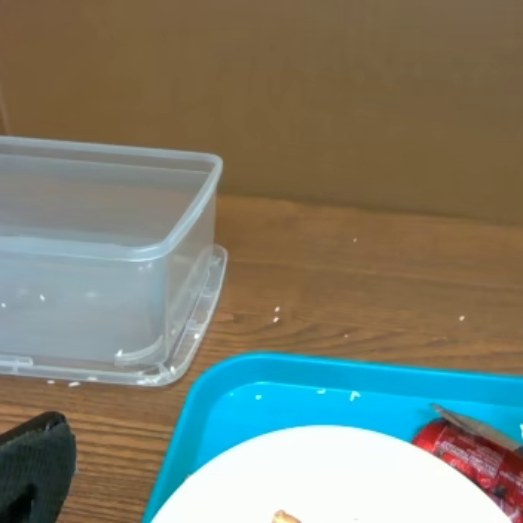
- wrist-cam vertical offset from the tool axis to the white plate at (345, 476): 14.4cm down.
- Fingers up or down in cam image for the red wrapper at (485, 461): Down.
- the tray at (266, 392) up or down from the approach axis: Down.
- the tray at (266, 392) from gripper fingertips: 24.1cm.
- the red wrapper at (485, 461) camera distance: 27.6cm.
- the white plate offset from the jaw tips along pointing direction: 11.4cm.
